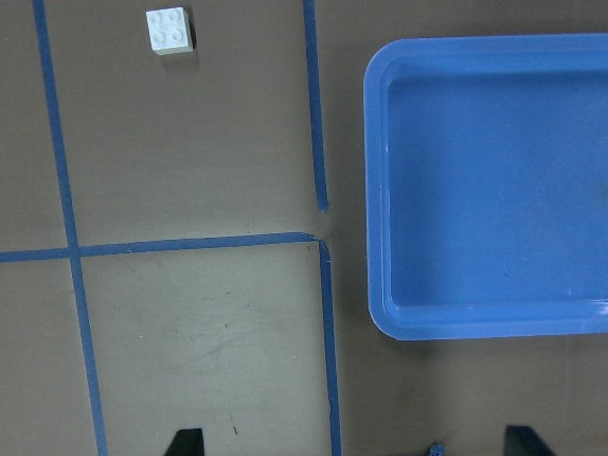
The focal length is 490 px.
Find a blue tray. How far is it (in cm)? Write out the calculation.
Pixel: (510, 145)
Edges: (508, 36), (515, 335)
Size in pixels = √((515 - 508)² + (335 - 36)²) = 299 px
Actual size ≈ 26.6 cm
Distance = focal length × actual size / size in pixels = 490 × 26.6 / 299 = 43.6 cm
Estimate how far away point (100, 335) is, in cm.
49.1
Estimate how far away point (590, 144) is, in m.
0.46
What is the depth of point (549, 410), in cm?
50.6
